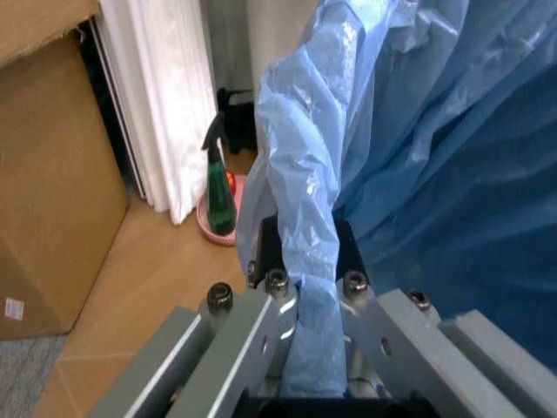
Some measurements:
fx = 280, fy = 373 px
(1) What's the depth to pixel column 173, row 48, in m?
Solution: Maybe 0.619 m.
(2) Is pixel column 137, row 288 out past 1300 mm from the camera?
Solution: no
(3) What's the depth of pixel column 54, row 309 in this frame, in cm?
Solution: Around 54.1 cm.
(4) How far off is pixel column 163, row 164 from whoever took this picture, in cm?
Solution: About 68.7 cm.
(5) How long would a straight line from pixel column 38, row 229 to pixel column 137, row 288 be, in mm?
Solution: Roughly 209 mm in a straight line.
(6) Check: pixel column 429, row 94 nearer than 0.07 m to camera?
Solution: no
